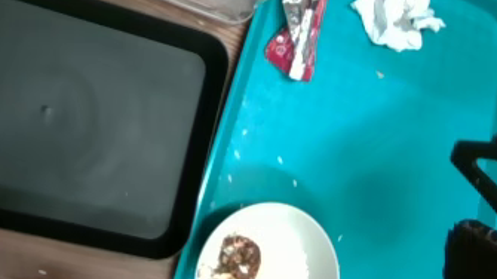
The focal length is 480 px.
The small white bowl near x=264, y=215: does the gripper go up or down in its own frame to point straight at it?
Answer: down
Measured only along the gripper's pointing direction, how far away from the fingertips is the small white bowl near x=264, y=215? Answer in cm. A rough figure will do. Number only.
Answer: 24
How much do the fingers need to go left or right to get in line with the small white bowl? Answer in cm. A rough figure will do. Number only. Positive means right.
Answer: 4
